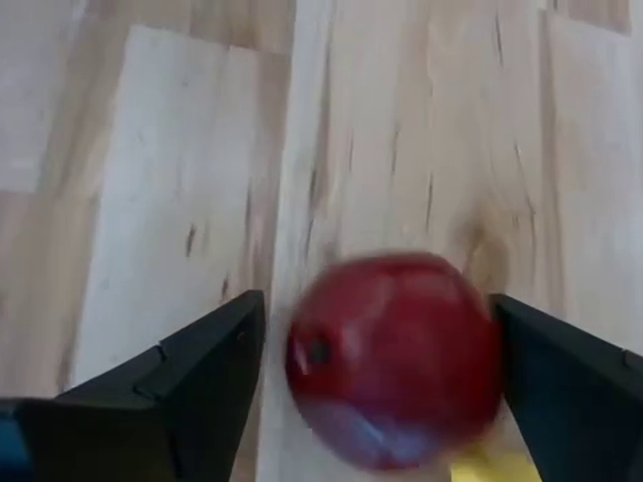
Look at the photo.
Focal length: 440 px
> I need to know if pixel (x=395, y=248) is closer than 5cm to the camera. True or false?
false
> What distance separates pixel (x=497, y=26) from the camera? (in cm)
15.1cm
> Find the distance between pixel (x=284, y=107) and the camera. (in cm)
12.5cm
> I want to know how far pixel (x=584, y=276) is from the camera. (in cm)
14.4cm
